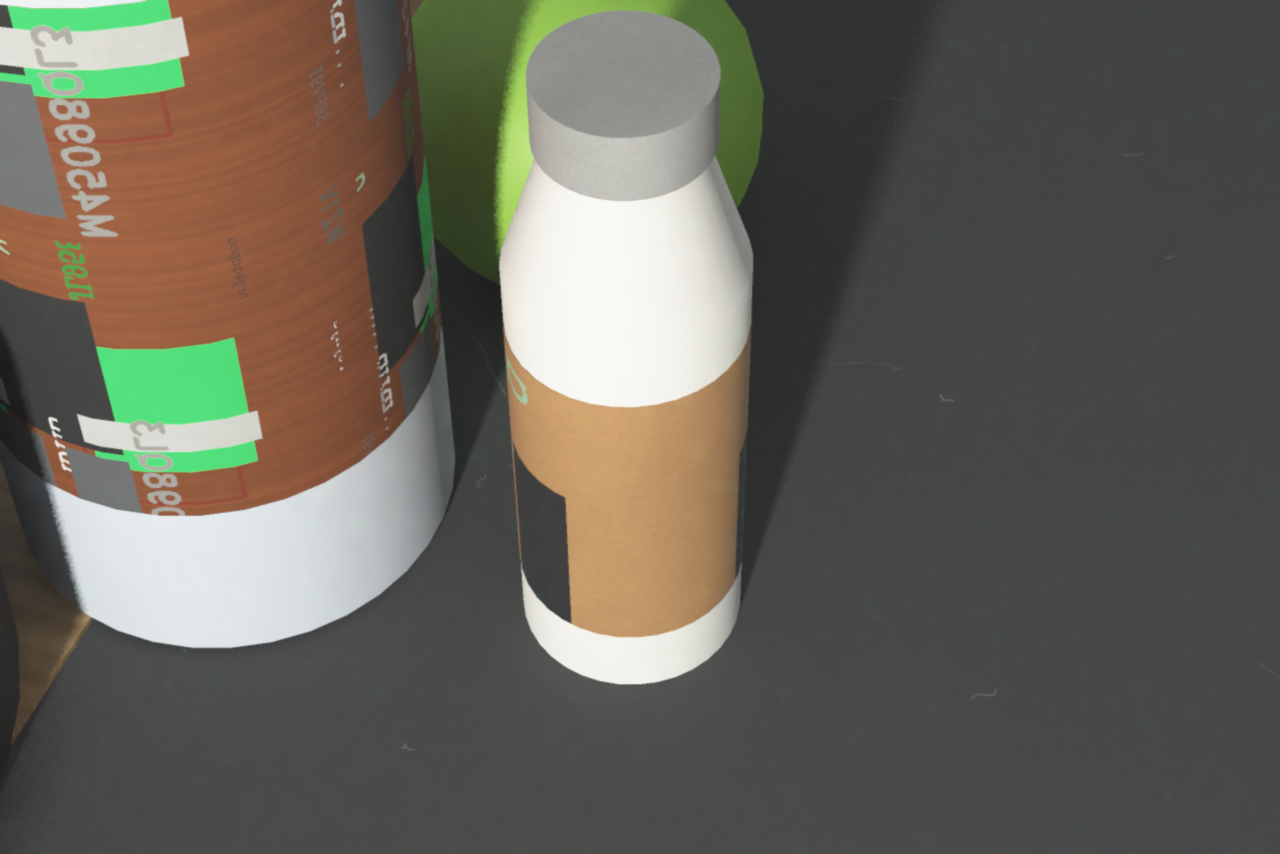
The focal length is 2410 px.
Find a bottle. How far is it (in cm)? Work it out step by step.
Location: (627, 352)
Opposite edges: (505, 347), (749, 347)
Apparent size = 749 - 505 = 244 px
Actual size ~ 4.1 cm
Distance = focal length * actual size / apparent size = 2410 * 4.1 / 244 = 40.5 cm
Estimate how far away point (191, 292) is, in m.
0.390
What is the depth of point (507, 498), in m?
0.487
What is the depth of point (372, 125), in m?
0.393
